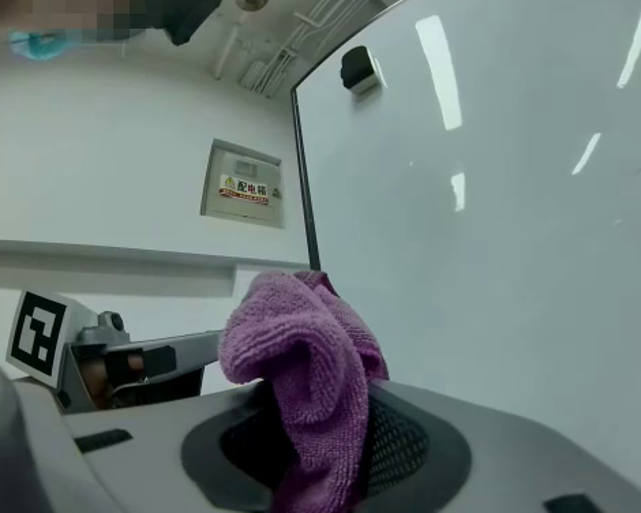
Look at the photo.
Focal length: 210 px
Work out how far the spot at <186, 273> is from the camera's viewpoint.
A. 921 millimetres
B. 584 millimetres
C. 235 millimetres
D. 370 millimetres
A.
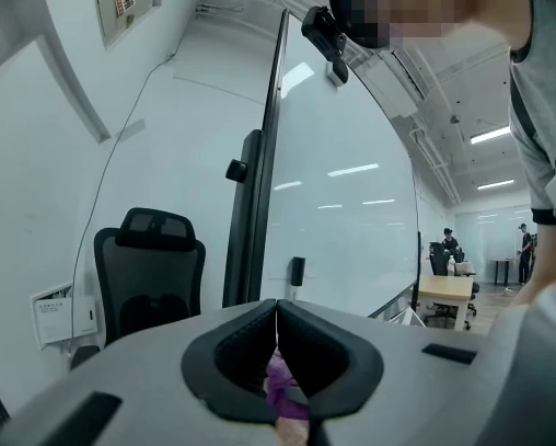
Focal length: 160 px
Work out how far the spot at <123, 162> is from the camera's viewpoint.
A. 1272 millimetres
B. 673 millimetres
B.
